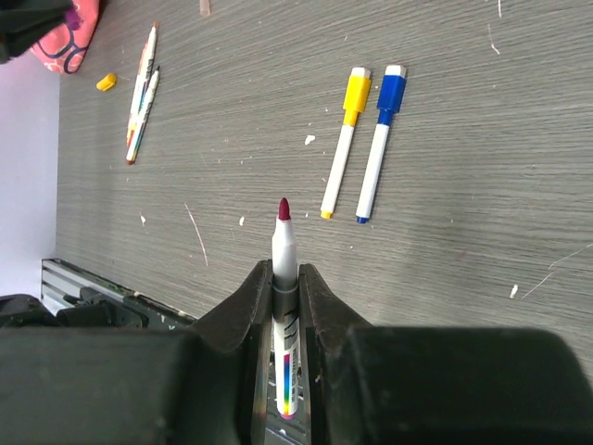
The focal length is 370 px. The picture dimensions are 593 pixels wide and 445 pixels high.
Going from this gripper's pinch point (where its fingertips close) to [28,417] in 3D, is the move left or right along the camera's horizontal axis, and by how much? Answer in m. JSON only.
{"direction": "left", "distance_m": 0.019}

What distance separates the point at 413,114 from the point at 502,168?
0.068 m

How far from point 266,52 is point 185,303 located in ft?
0.924

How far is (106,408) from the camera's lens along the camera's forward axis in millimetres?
30

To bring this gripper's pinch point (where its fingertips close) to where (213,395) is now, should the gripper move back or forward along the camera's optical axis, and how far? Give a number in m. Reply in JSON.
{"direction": "back", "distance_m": 0.097}

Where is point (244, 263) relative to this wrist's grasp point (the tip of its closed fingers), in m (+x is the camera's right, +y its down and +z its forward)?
(-0.044, 0.018, 0.207)

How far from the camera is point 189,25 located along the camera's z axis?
0.407 meters

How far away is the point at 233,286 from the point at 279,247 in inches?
10.28

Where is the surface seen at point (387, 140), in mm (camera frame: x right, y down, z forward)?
(69, -62, 260)

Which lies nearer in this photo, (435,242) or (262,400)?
(262,400)

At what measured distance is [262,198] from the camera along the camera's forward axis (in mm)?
339

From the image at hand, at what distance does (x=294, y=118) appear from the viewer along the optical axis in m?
0.314

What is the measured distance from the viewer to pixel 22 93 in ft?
2.187

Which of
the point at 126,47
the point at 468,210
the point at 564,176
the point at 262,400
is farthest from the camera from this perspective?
the point at 126,47

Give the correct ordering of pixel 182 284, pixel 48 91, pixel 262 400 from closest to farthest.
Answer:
pixel 262 400 < pixel 182 284 < pixel 48 91

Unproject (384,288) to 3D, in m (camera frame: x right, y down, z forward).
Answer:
(0.067, 0.045, 0.263)

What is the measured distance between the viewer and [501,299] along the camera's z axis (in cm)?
21.6

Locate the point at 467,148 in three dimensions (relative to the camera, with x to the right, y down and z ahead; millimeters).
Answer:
(110, -49, 227)

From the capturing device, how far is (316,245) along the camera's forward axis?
0.988 feet

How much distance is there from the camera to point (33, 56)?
26.48 inches

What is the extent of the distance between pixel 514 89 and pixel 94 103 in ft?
1.893

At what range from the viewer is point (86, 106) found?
58.7cm

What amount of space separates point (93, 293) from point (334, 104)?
47.8 centimetres

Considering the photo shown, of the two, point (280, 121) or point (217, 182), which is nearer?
point (280, 121)

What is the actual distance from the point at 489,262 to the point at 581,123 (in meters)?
0.088

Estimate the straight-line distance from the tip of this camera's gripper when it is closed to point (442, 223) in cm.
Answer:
13.5

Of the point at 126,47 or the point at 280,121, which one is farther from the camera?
the point at 126,47
